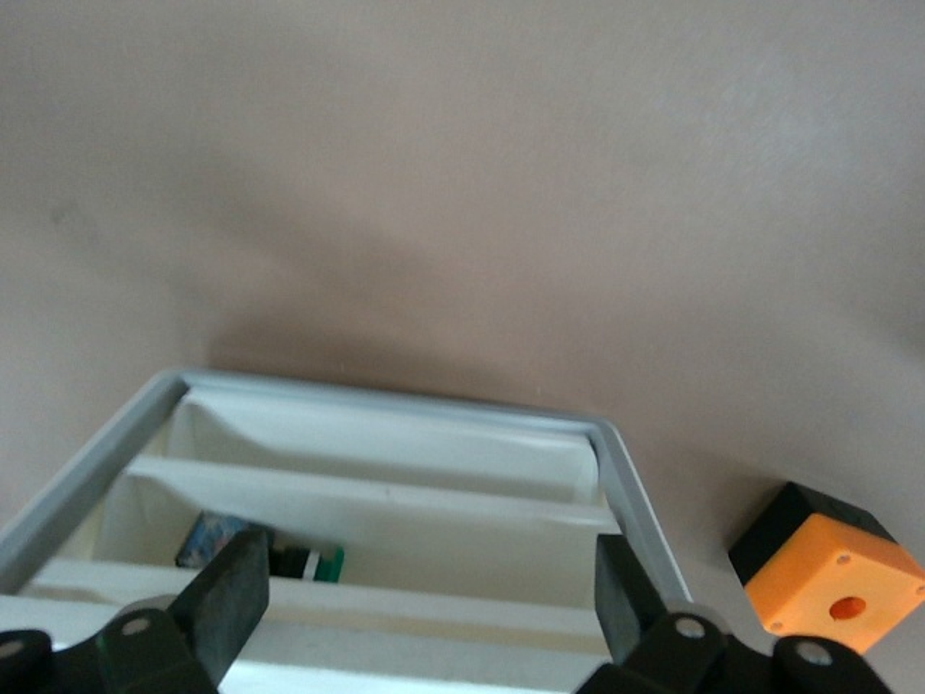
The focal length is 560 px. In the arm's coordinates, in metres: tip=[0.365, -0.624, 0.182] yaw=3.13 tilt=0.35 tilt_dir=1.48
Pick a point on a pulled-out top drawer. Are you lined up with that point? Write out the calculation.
Pulled-out top drawer: pixel (390, 493)
Where the gripper would land: (457, 323)
Gap right in the picture ≈ -0.031 m
Gap up in the picture ≈ -0.057 m
Picture right, in the arm's axes = (cos(yaw), sin(yaw)) = (cos(3.13), sin(3.13)) = (-1.000, 0.012)
Picture up, in the arm's axes = (-sin(yaw), cos(yaw)) = (-0.012, -1.000)
Move = gap right × picture right + gap up × picture up = -0.031 × (-1.000, 0.012) + (-0.057) × (-0.012, -1.000) = (0.032, 0.057) m
New position = tip + move = (0.365, -0.624) + (0.032, 0.057) = (0.397, -0.567) m
Distance to move = √(0.032² + 0.057²) = 0.065 m
Lined up (within 0.02 m)? 0.065 ≥ 0.02, so no
